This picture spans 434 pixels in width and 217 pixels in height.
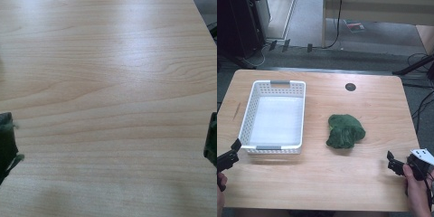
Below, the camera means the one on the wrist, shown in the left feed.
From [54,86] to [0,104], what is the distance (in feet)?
0.153

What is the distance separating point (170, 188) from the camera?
11.4 cm

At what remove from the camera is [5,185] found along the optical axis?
0.372 feet

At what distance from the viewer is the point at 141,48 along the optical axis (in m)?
0.200

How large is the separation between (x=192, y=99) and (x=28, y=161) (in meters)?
0.128

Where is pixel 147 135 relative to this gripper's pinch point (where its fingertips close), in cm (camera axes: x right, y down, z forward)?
(2.6, 1.2, 2.3)

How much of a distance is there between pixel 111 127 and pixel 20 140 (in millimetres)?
65

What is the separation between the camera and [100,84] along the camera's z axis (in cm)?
16.8

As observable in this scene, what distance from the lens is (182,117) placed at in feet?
0.478

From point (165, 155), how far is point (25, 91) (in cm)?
12.1

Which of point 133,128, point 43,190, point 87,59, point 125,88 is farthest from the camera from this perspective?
point 87,59

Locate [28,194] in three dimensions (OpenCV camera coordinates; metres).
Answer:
(-0.047, 0.050, 0.111)

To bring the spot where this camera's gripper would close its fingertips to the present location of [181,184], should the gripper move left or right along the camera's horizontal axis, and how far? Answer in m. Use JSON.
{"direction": "right", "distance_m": 0.041}

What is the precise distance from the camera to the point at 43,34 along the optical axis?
0.734ft

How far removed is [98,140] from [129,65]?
0.273ft

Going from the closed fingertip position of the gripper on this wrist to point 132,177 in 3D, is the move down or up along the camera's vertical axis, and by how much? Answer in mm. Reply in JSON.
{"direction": "down", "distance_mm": 35}

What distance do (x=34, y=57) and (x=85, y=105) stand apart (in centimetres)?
8.6

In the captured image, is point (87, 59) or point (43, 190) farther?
point (87, 59)

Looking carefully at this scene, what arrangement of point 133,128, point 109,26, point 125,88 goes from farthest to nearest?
point 109,26 → point 125,88 → point 133,128

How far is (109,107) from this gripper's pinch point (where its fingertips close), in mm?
40

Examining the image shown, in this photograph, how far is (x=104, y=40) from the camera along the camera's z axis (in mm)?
212

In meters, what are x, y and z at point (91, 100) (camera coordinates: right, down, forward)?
(-0.013, -0.006, 0.156)

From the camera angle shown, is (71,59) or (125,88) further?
(71,59)

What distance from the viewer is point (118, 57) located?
0.191 m

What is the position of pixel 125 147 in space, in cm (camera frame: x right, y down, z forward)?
(1.1, 2.6, 13.0)

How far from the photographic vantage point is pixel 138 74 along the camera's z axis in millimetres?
175

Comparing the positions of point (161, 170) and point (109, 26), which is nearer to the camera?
point (161, 170)
